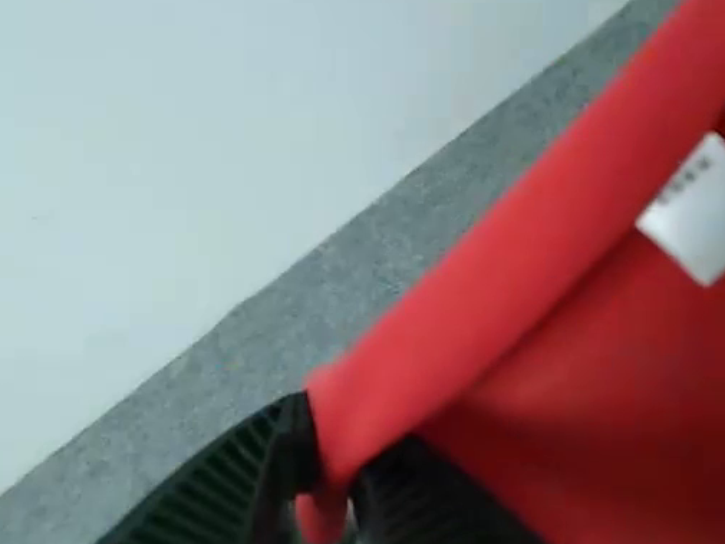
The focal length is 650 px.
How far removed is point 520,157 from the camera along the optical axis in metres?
0.50

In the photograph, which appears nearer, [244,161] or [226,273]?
[244,161]

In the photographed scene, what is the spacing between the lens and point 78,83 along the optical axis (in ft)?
1.37

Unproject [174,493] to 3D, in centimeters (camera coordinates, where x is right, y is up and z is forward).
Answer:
(-2.9, -3.4, 9.9)

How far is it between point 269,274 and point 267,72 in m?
0.18

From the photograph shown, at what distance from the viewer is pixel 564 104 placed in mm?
504

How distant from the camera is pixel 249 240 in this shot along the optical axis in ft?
1.76

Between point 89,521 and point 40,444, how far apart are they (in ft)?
0.36

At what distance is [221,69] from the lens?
441 millimetres

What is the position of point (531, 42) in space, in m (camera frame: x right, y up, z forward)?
(0.132, 0.179, 0.518)

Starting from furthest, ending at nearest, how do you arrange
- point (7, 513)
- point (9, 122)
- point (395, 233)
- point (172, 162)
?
1. point (7, 513)
2. point (395, 233)
3. point (172, 162)
4. point (9, 122)

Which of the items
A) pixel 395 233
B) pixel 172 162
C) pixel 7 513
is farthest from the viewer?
pixel 7 513

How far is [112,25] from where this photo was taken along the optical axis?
0.40 metres

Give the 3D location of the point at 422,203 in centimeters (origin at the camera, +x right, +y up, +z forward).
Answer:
(4.9, 5.5, 52.6)

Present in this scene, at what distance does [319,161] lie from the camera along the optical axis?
0.52m

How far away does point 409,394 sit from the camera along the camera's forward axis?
0.396ft

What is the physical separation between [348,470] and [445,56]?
17.07 inches

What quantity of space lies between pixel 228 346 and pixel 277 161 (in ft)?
0.54

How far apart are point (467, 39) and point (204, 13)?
0.20 meters

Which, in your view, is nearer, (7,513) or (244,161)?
(244,161)

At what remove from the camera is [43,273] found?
0.49m

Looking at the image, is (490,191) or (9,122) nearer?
(9,122)

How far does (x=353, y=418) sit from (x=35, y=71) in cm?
38.0
